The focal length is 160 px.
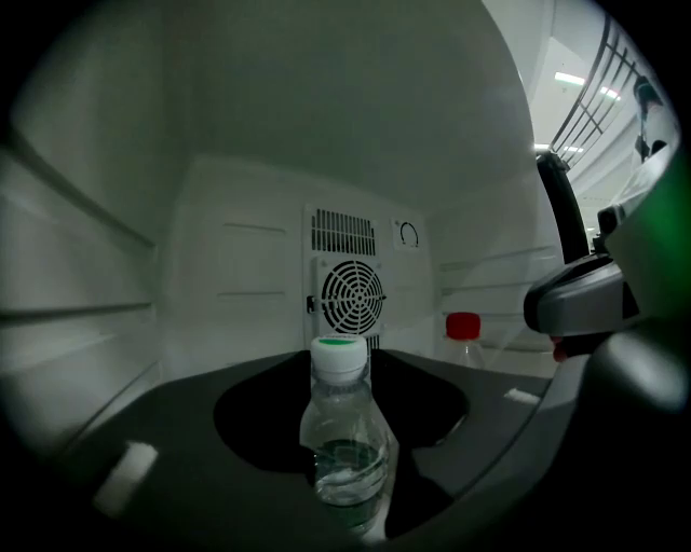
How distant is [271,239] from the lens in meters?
0.167

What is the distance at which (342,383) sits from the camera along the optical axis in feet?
0.358

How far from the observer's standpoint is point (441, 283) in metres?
0.228

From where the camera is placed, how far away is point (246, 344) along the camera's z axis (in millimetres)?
148

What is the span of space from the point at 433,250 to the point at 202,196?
31.6cm

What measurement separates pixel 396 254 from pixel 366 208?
7.9cm

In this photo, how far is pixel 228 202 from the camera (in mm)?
143

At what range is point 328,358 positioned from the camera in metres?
0.109

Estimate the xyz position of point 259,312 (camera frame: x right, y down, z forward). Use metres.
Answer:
(-0.087, 0.041, 0.157)

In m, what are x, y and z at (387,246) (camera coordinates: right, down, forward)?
(0.061, -0.038, 0.221)

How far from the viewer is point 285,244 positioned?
173mm

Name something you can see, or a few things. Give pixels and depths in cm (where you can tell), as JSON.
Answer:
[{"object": "fridge", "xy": [238, 205], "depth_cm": 14.9}, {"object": "green-topped bottle", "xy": [344, 425]}]

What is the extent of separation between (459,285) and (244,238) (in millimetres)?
280

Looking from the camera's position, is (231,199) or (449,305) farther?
(449,305)

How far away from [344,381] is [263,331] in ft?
0.326

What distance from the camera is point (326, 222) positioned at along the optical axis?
192 millimetres

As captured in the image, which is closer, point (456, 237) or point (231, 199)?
point (231, 199)
